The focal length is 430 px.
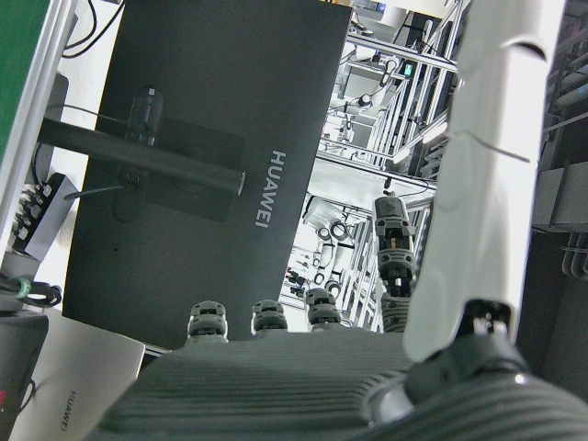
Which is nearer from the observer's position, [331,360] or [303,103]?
[331,360]

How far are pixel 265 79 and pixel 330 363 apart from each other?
1.814 ft

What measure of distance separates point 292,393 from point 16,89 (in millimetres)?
200

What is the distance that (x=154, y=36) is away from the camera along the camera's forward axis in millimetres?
599

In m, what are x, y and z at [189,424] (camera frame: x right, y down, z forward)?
(-0.018, 0.034, 0.071)

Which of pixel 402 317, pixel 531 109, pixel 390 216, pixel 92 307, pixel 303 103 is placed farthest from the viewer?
pixel 92 307

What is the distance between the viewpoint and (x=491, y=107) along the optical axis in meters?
0.07

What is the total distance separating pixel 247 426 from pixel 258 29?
59.9 centimetres

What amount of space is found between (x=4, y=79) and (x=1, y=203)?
6.1cm

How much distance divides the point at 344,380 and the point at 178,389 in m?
0.03

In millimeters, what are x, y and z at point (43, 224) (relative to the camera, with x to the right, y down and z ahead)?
(-409, 2, 691)

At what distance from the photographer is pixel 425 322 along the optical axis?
7.3 cm

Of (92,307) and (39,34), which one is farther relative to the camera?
(92,307)

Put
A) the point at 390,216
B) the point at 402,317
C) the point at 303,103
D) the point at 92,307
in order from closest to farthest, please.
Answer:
1. the point at 402,317
2. the point at 390,216
3. the point at 303,103
4. the point at 92,307

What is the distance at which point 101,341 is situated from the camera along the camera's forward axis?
730 mm

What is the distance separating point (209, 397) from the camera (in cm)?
7.7

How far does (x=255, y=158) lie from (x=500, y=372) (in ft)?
1.79

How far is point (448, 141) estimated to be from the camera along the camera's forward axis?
0.08m

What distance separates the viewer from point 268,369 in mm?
84

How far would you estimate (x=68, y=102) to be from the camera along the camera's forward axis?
67.0 cm

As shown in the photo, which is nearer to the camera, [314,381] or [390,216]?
[314,381]

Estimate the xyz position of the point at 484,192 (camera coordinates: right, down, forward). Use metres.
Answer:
(0.031, -0.005, 0.070)

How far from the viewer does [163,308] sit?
0.62 metres
